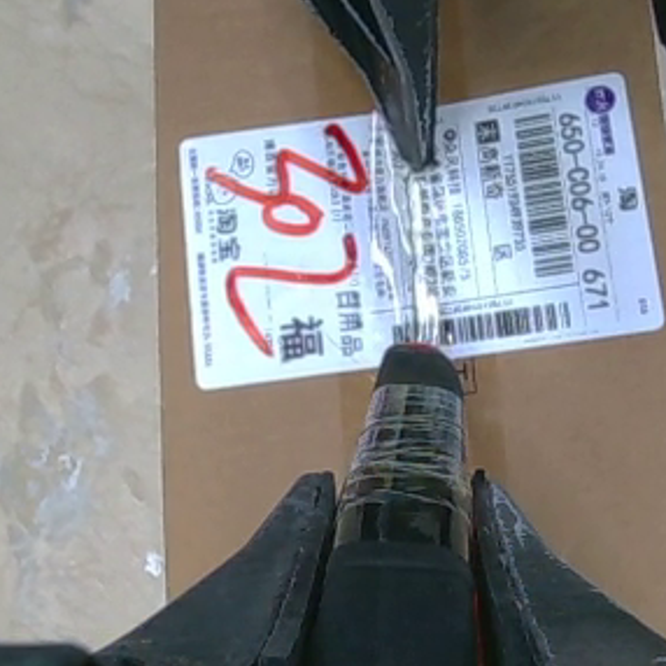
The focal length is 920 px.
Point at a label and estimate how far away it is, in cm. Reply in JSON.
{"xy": [329, 254], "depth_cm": 25.8}
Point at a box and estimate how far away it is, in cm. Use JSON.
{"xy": [587, 429], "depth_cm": 24.2}
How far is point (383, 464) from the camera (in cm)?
13.1
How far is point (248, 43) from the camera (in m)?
0.27
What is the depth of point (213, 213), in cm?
26.3
